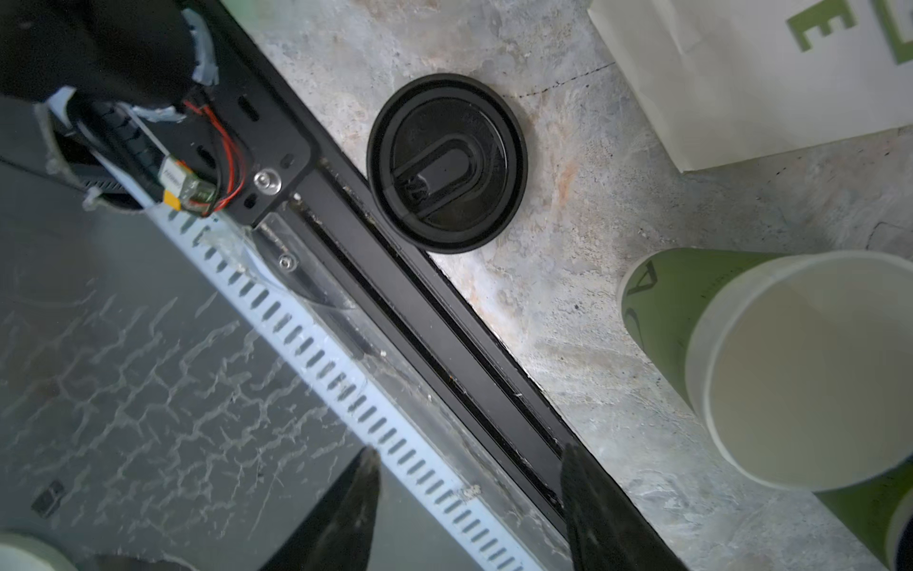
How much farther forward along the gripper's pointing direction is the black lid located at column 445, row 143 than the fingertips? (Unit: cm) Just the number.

12.5

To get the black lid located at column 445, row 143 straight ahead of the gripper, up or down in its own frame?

up

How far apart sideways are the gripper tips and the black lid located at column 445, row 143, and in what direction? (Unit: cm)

left 1.2

